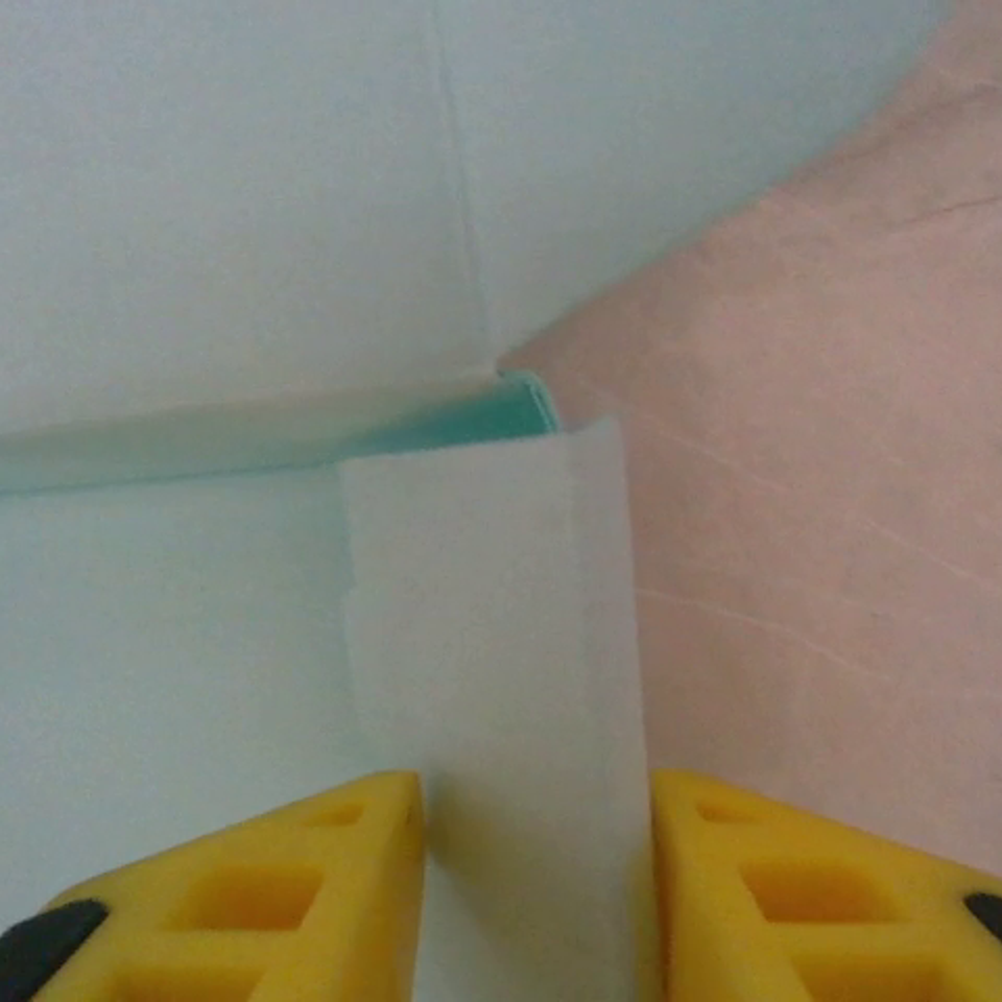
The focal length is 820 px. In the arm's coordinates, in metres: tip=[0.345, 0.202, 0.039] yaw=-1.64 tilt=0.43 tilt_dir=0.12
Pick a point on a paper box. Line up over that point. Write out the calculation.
Paper box: at (485, 604)
Going straight down, the gripper lands at: (529, 813)
Offset right in the picture ≈ -0.004 m
Offset up in the picture ≈ 0.026 m
Picture right, in the arm's axes = (cos(yaw), sin(yaw)) = (cos(-1.64), sin(-1.64)) = (-0.069, -0.998)
Picture up, in the arm's axes = (-sin(yaw), cos(yaw)) = (0.998, -0.069)
Move = offset right · picture right + offset up · picture up = -0.004 · (-0.069, -0.998) + 0.026 · (0.998, -0.069) = (0.026, 0.002) m
Goal = tip + move = (0.345, 0.202) + (0.026, 0.002) = (0.371, 0.204) m
Length of the move = √(0.026² + 0.002²) = 0.026 m
Already lined up (within 0.02 m)? 0.026 ≥ 0.02, so no
